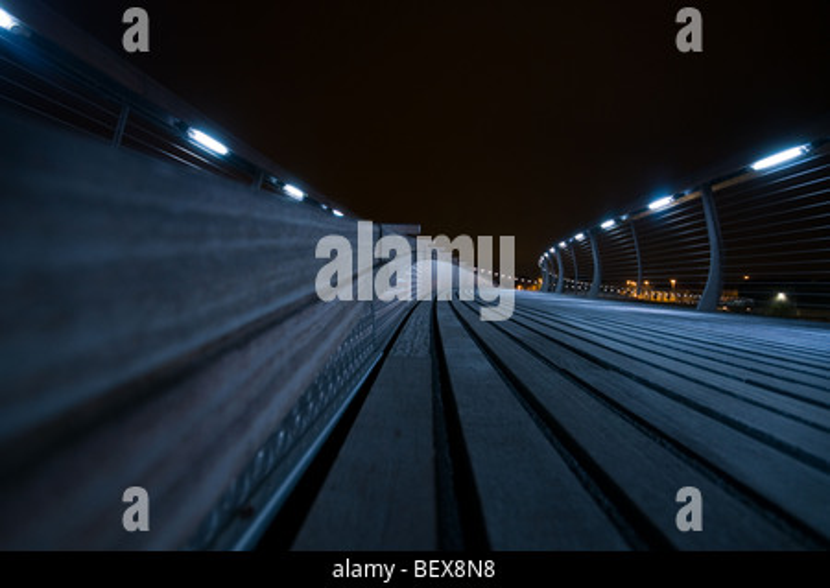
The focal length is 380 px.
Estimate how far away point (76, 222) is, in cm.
62.4
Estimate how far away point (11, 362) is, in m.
0.607
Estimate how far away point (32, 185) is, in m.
0.613
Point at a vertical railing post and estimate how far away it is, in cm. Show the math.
Pixel: (712, 253)
Endpoints: (709, 185), (712, 310)
Span in the image = √((712 - 709)² + (310 - 185)²) = 125 px
True span ≈ 115.0 cm
Distance from the camera = focal length × true span / span in the image = 380 × 115.0 / 125 = 349.6 cm
